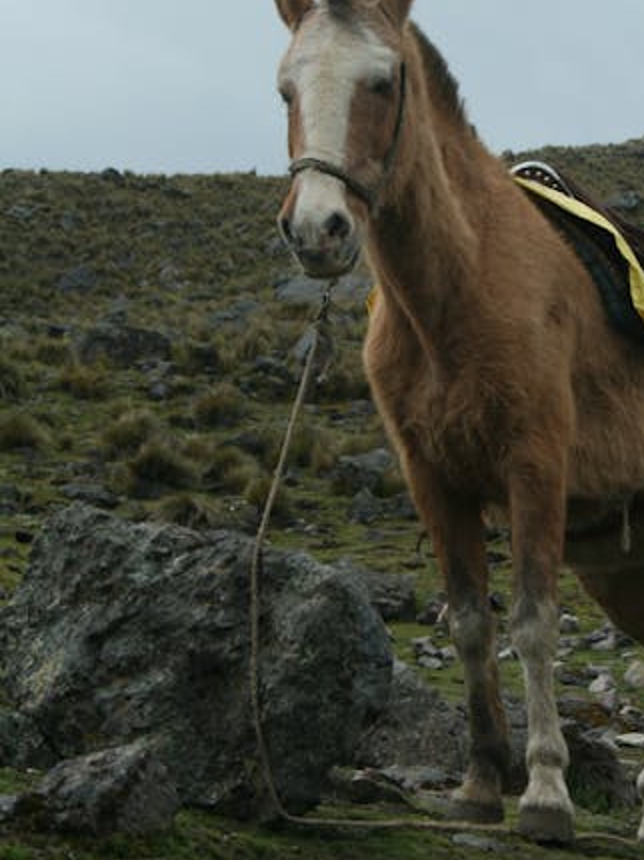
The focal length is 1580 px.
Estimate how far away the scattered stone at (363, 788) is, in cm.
680.9
